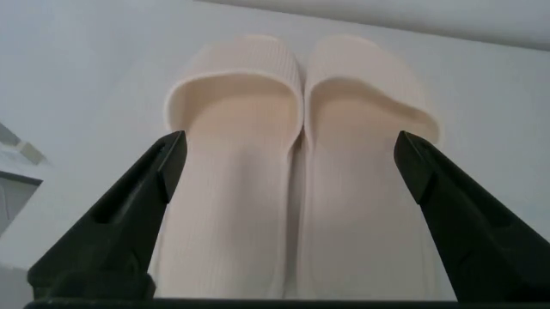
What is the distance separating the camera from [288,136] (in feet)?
0.717

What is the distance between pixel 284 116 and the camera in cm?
23.1

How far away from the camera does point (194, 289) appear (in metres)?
0.151

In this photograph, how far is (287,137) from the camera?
21.8cm

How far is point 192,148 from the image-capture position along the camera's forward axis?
8.20 inches

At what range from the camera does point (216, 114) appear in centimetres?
23.1

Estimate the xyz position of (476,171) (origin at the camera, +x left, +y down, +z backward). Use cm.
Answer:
(-15.1, 1.3, -20.7)

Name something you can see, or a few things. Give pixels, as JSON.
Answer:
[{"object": "cream slippers", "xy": [236, 189]}]

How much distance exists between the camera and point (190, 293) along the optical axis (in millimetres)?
152

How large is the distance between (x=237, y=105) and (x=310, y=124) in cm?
6.4

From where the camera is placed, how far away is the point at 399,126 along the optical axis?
0.230 meters

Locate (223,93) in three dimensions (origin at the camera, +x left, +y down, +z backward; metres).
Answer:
(0.043, -0.050, -0.237)
